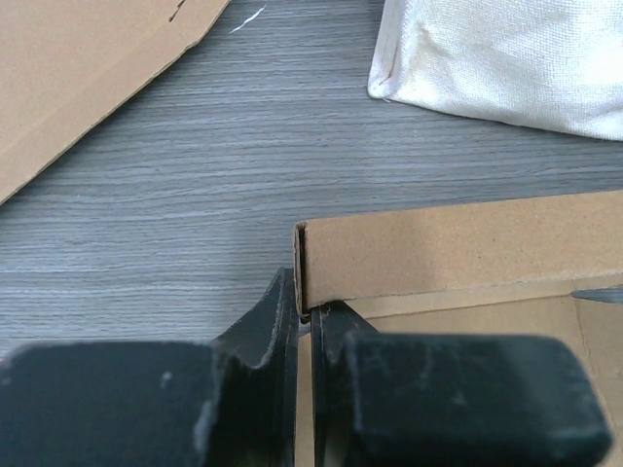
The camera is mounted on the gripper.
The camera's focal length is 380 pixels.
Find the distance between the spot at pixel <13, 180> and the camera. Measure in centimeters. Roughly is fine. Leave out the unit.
18
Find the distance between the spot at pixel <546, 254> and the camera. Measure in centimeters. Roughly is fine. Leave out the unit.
10
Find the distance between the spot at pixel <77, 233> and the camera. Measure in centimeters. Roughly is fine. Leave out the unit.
19
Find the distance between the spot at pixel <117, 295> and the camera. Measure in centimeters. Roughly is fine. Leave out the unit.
19
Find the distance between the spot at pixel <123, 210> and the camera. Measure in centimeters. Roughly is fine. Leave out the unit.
19
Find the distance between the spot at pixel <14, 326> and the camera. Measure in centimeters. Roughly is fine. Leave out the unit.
18
